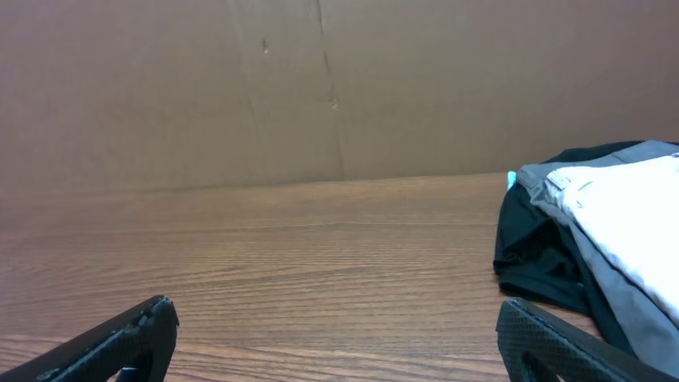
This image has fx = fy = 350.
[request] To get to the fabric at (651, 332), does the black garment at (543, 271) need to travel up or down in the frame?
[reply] Down
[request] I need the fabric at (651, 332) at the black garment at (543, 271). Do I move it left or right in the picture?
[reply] Left
